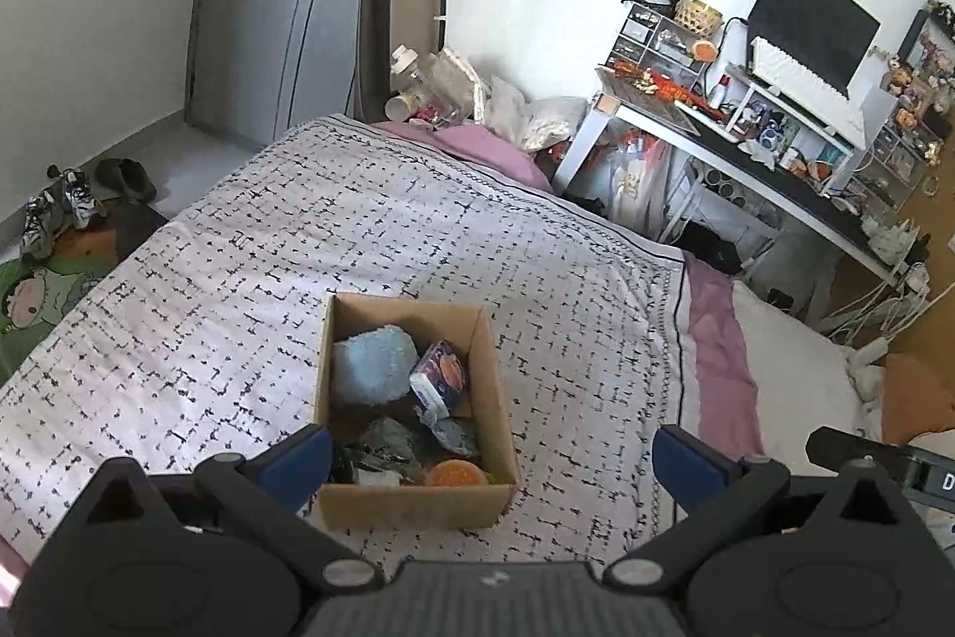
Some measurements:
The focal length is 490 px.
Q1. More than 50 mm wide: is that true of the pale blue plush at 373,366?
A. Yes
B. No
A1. A

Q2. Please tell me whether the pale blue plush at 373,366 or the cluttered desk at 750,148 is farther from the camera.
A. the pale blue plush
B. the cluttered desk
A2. B

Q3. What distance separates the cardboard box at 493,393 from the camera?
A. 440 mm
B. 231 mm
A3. A

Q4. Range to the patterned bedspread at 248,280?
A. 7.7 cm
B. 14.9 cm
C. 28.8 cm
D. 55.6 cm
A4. D

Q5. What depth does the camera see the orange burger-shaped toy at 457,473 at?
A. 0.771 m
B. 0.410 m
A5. B

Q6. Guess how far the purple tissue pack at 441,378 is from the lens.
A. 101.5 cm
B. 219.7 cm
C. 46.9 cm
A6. C

